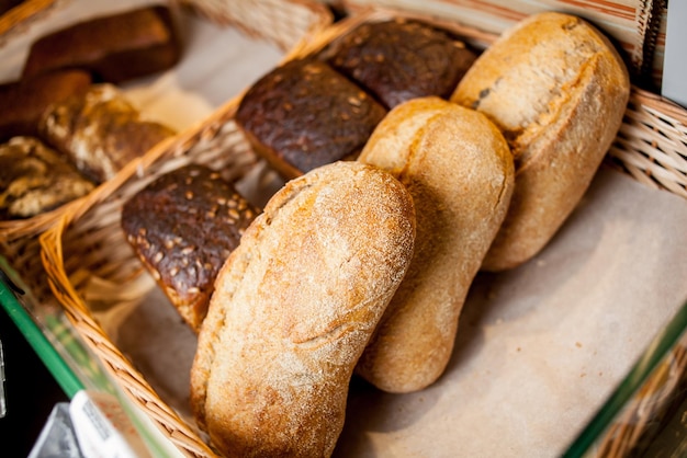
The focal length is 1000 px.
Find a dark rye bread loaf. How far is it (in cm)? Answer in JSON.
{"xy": [187, 232], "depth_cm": 70.2}
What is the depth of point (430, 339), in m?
0.657
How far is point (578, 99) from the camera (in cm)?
66.8
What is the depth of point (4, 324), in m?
0.598
